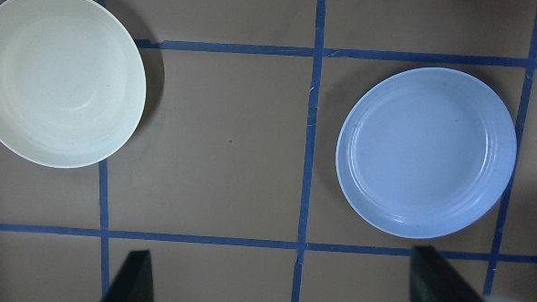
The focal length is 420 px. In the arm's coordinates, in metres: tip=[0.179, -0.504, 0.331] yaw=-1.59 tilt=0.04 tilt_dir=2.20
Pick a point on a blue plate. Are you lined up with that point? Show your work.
Blue plate: pixel (426, 148)
Where the gripper would land: (267, 114)
Error right in the image ≈ 0.185 m
Error up in the image ≈ -0.043 m
Image right, in the arm's axes = (cos(yaw), sin(yaw)) = (cos(-1.59), sin(-1.59)) = (-0.019, -1.000)
Image up, in the arm's axes = (-sin(yaw), cos(yaw)) = (1.000, -0.019)
Move = error right × image right + error up × image up = 0.185 × (-0.019, -1.000) + (-0.043) × (1.000, -0.019) = (-0.047, -0.184) m
New position = tip + move = (0.179, -0.504) + (-0.047, -0.184) = (0.132, -0.688) m
Length of the move = √((-0.047)² + (-0.184)²) = 0.190 m
Lined up (within 0.02 m)? 0.190 ≥ 0.02, so no
